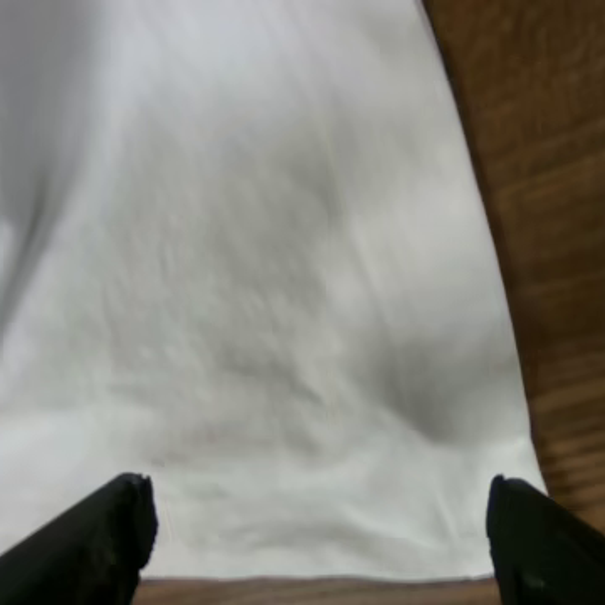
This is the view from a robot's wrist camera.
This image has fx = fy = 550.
The in-plane displacement between the gripper axis and the white fabric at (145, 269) amounts to 4.4 centimetres to the left and 2.2 centimetres up.
The approach depth from the fingertips to the white fabric is about 5.3 centimetres.
